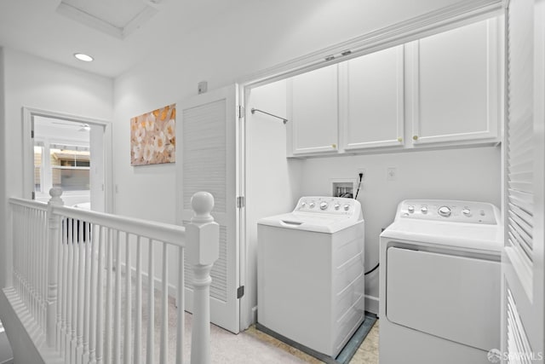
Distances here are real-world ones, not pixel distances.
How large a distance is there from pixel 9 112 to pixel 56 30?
3.47 ft

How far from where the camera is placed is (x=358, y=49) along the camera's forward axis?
1508 millimetres

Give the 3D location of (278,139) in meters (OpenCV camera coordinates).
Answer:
(0.06, -0.41, 2.49)

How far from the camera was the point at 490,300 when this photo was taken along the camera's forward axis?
4.07 ft

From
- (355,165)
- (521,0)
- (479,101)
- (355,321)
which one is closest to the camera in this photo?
(521,0)

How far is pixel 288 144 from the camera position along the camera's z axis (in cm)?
259

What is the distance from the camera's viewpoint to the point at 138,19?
2.39 meters

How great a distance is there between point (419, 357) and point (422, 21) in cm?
173

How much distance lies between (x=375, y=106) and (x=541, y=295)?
1.89 meters

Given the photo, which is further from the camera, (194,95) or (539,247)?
(194,95)

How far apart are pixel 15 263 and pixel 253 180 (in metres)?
2.71

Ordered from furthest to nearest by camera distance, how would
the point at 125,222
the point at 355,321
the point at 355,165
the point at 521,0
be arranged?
the point at 355,165, the point at 355,321, the point at 125,222, the point at 521,0

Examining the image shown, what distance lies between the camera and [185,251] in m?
0.79

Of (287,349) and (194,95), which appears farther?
(194,95)

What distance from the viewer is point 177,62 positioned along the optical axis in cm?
267

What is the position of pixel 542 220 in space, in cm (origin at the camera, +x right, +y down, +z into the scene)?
(48, 7, 46)

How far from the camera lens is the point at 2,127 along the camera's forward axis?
274 centimetres

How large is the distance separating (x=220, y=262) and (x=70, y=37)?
105 inches

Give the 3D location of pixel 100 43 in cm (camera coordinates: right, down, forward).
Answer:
(-179, -145, 272)

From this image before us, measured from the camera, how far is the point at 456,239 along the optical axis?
134 cm

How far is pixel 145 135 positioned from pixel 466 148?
3.15 m

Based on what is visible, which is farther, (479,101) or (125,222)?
(479,101)

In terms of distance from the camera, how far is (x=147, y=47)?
9.27 feet
